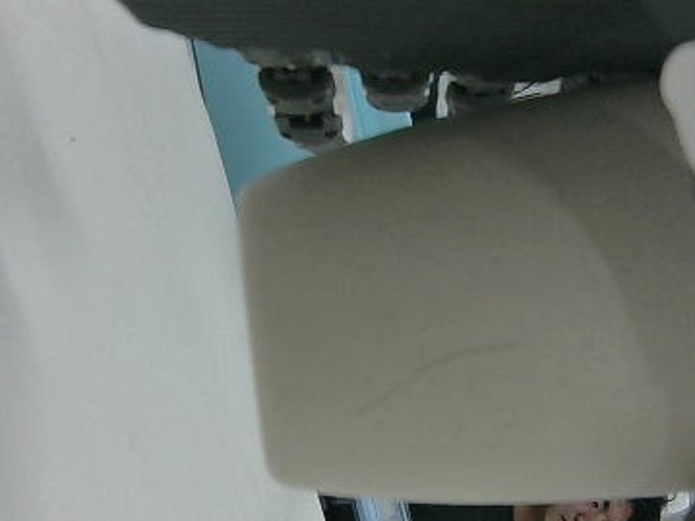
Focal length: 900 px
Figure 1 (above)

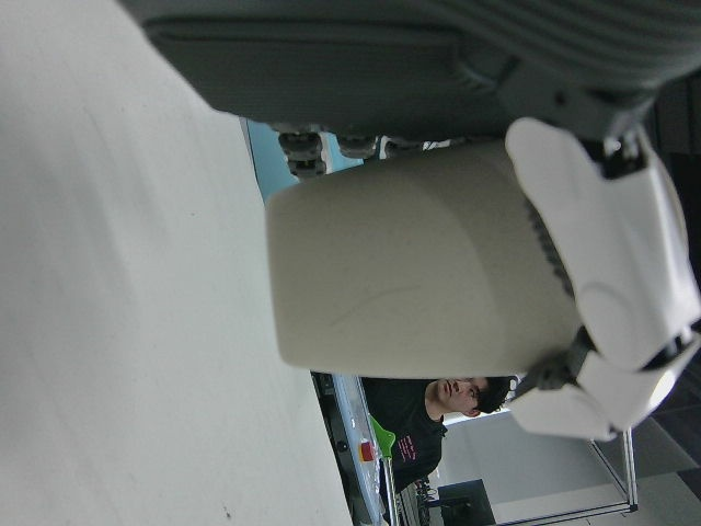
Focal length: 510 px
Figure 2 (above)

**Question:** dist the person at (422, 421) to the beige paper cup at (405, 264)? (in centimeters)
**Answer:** 186.7 centimeters

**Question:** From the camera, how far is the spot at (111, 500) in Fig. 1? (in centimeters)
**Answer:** 30.0 centimeters

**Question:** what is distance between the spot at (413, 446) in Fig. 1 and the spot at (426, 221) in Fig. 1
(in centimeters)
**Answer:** 3.1 centimeters

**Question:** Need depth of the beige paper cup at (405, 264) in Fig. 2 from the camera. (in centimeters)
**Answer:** 11.7 centimeters

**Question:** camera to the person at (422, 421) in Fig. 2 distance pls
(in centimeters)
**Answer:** 187.0 centimeters

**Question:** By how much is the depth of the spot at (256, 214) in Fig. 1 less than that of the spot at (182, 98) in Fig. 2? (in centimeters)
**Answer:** 26.9 centimeters

